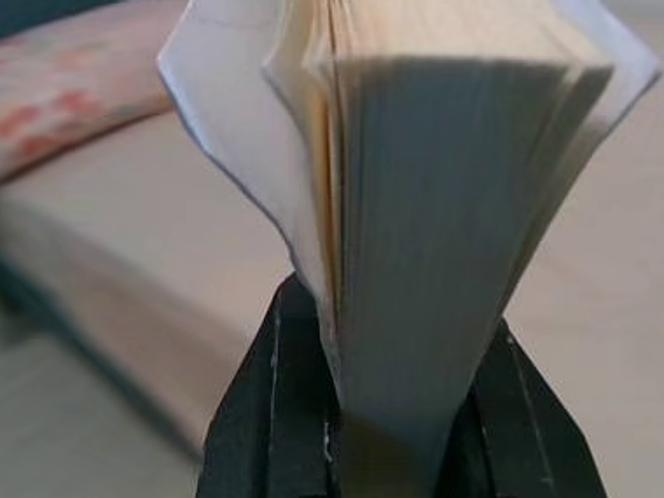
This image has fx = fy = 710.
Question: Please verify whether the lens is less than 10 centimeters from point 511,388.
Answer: Yes

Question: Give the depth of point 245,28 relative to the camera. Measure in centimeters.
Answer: 8.4 centimeters

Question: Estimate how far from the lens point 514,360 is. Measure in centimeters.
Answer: 7.8 centimeters

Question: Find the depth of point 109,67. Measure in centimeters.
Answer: 105.6 centimeters

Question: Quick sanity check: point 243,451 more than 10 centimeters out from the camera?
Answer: No

